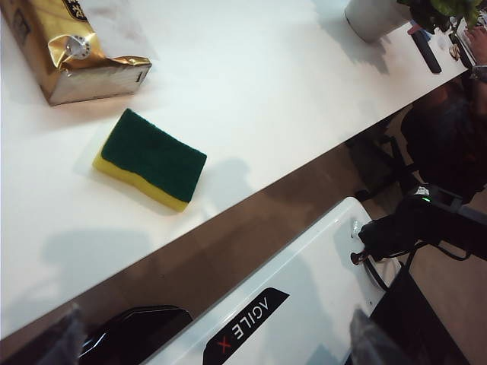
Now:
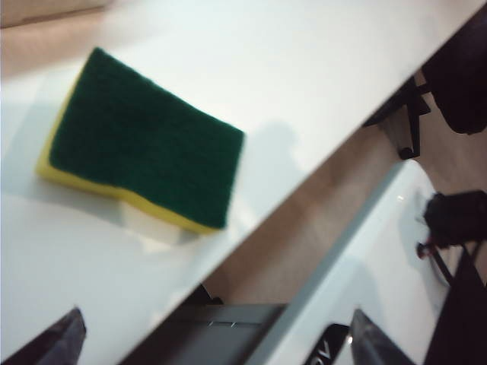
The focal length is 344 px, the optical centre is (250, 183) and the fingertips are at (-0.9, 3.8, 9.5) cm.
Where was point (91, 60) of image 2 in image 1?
[124, 114]
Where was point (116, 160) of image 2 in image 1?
[133, 159]
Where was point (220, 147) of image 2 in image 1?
[191, 161]
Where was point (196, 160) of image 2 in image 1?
[176, 165]
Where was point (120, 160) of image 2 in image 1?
[135, 159]
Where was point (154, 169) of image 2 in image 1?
[152, 166]
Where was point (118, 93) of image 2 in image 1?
[136, 129]
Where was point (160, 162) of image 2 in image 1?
[156, 164]
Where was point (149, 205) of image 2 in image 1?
[148, 185]
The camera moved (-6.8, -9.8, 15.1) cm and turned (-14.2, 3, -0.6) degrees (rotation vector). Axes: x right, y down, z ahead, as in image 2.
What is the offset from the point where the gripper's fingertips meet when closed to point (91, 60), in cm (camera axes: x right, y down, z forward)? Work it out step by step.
Same point in image 1: (124, 114)
Lens distortion: small
With the camera's turn undone = (124, 114) rotated by (14.2, -3, 0.6) degrees = (92, 14)
Shift in y = 14 - 60 = -46 px
Pixels from centre = 14 - 183 = -169 px
Depth = (focal length * move down - pixels from centre * move ahead) / shift = (344 * (-9.8) - (-169) * 15.1) / (-46) = (-3371.2 - (-2551.9)) / (-46) = -819.3 / (-46) = 17.8 cm
Right of the camera = (x - centre x) * depth / focal length = (91 - 250) * 17.8 / 344 = -8.2 cm
Down from the camera = (y - centre y) * depth / focal length = (60 - 183) * 17.8 / 344 = -6.4 cm
From the fingertips = (right, down, depth) - fingertips = (-8.2, -6.4, 17.8) - (-0.9, 3.8, 9.5) = (-7.3, -10.2, 8.3) cm
Between the fingers? no
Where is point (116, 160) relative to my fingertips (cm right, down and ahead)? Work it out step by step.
Same point in image 1: (133, 159)
Lens distortion: small
With the camera's turn undone = (133, 159) rotated by (14.2, -3, 0.6) degrees = (107, 67)
Shift in y = 67 - 160 = -93 px
Pixels from centre = 67 - 183 = -116 px
Depth = (focal length * move down - pixels from centre * move ahead) / shift = (344 * (-9.8) - (-116) * 15.1) / (-93) = (-3371.2 - (-1751.6)) / (-93) = -1619.6 / (-93) = 17.4 cm
Right of the camera = (x - centre x) * depth / focal length = (116 - 250) * 17.4 / 344 = -6.8 cm
Down from the camera = (y - centre y) * depth / focal length = (160 - 183) * 17.4 / 344 = -1.2 cm
From the fingertips = (right, down, depth) - fingertips = (-6.8, -1.2, 17.4) - (-0.9, 3.8, 9.5) = (-5.9, -5.0, 7.9) cm
Between the fingers? no
